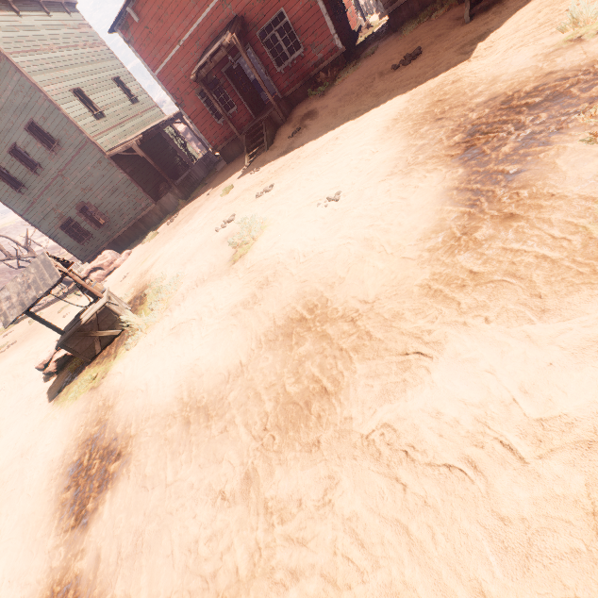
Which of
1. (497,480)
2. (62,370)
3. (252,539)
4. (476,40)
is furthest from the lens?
(62,370)

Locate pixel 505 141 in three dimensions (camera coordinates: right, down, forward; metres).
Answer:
(2.34, -1.78, 3.41)

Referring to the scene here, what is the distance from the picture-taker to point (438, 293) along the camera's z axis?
2.58 m

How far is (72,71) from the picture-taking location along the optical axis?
15813mm

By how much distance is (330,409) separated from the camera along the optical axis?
8.35ft

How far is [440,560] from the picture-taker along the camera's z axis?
1.55 metres

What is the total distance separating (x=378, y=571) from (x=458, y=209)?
3028mm

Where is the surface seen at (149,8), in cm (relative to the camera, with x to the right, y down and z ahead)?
(-619, -1205, 1247)

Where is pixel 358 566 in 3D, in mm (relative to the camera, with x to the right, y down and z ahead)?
(346, 1544, 1749)

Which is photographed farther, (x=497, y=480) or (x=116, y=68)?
(x=116, y=68)

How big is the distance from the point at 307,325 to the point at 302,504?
5.55 feet

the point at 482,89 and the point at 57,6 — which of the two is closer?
the point at 482,89

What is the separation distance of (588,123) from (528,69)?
214 centimetres

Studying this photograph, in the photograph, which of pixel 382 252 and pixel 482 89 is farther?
pixel 482 89

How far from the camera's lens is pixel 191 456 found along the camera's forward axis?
3139mm

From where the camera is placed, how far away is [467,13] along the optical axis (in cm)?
733

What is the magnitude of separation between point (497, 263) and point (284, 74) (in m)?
14.6

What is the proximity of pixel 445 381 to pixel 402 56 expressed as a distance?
1040 cm

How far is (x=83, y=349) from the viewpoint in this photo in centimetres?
739

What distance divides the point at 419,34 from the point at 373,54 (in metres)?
2.39

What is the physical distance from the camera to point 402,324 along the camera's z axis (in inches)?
102

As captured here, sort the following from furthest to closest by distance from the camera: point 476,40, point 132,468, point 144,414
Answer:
point 476,40 → point 144,414 → point 132,468

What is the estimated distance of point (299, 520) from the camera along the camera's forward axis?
2.10 m
